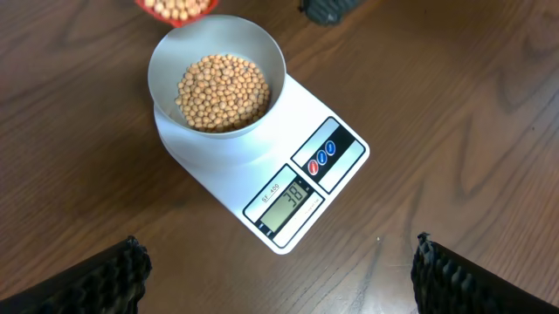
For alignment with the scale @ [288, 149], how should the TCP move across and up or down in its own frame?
Right by 0.8 cm; down by 5.2 cm
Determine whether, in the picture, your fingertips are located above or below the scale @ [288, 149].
Below
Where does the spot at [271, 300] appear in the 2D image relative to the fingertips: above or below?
Below
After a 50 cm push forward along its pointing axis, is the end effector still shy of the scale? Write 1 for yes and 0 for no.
0
